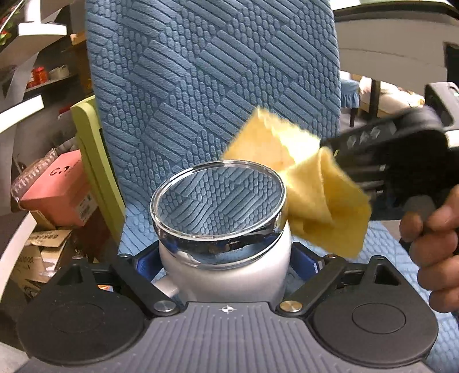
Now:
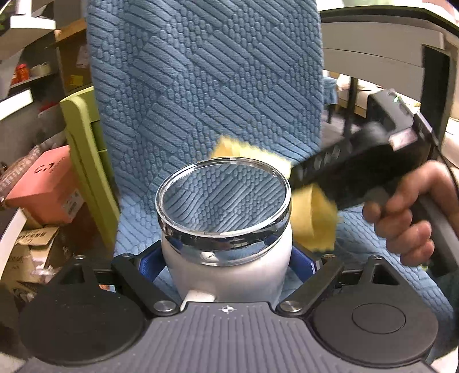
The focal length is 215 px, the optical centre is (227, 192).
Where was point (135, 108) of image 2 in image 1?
[137, 116]
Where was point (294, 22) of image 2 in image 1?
[305, 19]
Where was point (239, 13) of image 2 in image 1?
[244, 11]
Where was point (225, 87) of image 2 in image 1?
[232, 92]
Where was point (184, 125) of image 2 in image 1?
[188, 133]
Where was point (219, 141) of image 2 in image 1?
[224, 149]
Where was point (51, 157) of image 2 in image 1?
[67, 160]
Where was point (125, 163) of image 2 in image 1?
[129, 172]
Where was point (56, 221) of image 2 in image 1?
[69, 224]
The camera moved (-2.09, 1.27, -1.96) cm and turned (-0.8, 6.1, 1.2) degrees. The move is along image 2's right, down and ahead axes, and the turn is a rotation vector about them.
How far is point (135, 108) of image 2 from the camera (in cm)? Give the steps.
Match in image 1: (137, 116)
Lens distortion: too large to triangulate
Depth ≈ 24.6 cm
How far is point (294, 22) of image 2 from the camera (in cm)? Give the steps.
Match in image 1: (305, 19)
Lens distortion: too large to triangulate
Depth ≈ 23.2 cm
